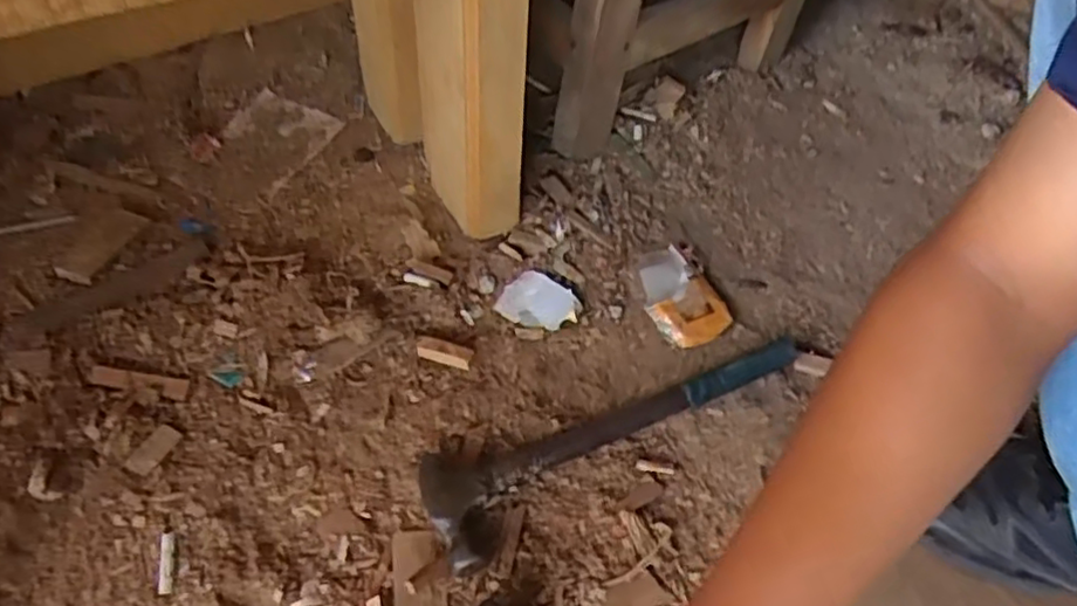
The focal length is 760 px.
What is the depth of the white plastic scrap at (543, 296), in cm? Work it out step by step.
Edges: (506, 284), (576, 321)
True span ≈ 7.2 cm
Span in pixels = √((576 − 506)² + (321 − 284)²) = 79 px
Distance from the camera = focal length × true span / span in pixels = 760 × 7.2 / 79 = 69.3 cm
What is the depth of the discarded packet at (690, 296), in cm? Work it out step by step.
Edges: (645, 254), (711, 341)
True span ≈ 10.2 cm
Span in pixels = √((711 − 645)² + (341 − 254)²) = 109 px
Distance from the camera = focal length × true span / span in pixels = 760 × 10.2 / 109 = 71.1 cm
